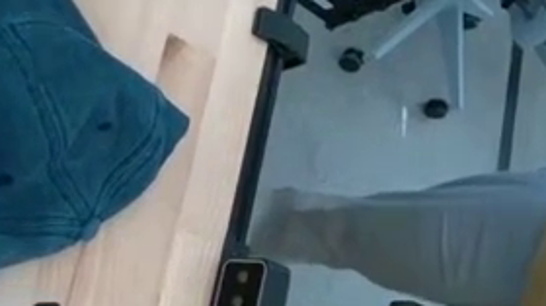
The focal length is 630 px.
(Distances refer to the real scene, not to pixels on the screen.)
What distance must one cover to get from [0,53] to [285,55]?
0.276 meters

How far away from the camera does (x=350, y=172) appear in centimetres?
194.8

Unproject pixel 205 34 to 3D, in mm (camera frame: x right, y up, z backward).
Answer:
(-55, 92, -503)

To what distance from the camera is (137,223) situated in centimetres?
43.5

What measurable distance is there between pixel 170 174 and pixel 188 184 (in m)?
0.017

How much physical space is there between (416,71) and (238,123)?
181.4 centimetres

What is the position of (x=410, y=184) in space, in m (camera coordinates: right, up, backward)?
(0.429, -0.107, -2.145)

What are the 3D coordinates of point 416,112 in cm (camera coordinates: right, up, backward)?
(45.5, 12.8, -220.9)

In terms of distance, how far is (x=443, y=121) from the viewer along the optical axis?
2320 mm

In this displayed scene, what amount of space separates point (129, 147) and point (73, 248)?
0.255 ft

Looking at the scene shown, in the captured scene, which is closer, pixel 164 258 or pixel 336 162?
pixel 164 258

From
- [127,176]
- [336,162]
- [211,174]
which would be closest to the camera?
[127,176]

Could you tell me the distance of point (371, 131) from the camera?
6.681ft

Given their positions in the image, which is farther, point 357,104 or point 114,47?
point 357,104

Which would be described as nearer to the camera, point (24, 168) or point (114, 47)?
point (24, 168)

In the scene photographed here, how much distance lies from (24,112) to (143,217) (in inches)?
5.23

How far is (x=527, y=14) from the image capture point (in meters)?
1.769

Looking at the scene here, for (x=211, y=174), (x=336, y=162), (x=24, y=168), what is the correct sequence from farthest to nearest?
(x=336, y=162), (x=211, y=174), (x=24, y=168)

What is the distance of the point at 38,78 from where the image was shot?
1.121ft

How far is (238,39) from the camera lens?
1.727ft

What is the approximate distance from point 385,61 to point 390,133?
23.2 cm

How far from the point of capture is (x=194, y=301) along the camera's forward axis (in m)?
0.458

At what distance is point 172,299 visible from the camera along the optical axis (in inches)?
17.56
